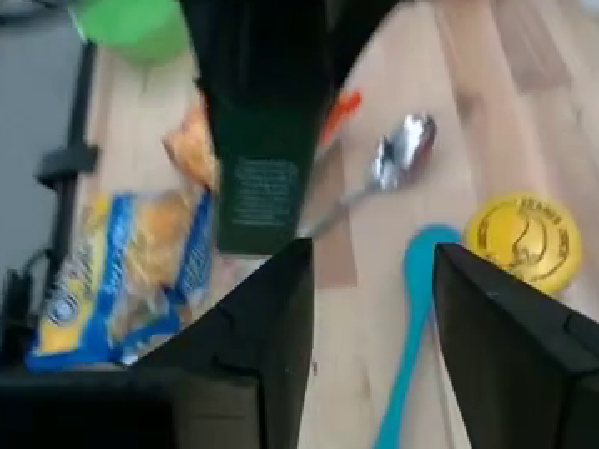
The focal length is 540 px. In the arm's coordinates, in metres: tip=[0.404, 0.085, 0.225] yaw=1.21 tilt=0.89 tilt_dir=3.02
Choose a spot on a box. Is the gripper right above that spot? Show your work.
Box: at (262, 152)
Going straight down, the gripper lands at: (461, 397)
Offset right in the image: about -0.036 m
Offset up in the image: about 0.044 m
Image right, in the arm's axes = (cos(yaw), sin(yaw)) = (cos(1.21), sin(1.21)) = (0.353, 0.936)
Image up, in the arm's axes = (-sin(yaw), cos(yaw)) = (-0.936, 0.353)
Move = offset right * image right + offset up * image up = -0.036 * (0.353, 0.936) + 0.044 * (-0.936, 0.353) = (-0.054, -0.018) m
Goal = tip + move = (0.404, 0.085) + (-0.054, -0.018) = (0.350, 0.067) m
Distance to move = sqrt((-0.054)^2 + (-0.018)^2) = 0.057 m
Lined up (within 0.02 m)? 0.057 >= 0.02, so no
